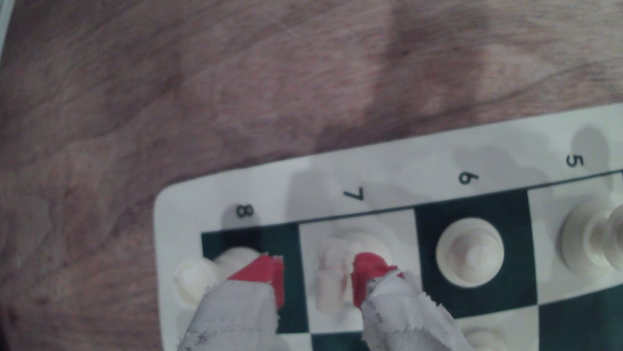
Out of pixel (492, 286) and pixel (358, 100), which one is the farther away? Pixel (358, 100)
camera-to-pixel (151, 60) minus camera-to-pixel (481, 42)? 42 mm
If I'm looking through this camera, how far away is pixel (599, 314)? 114 mm
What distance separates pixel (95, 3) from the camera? 206 mm
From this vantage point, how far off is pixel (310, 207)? 150 mm
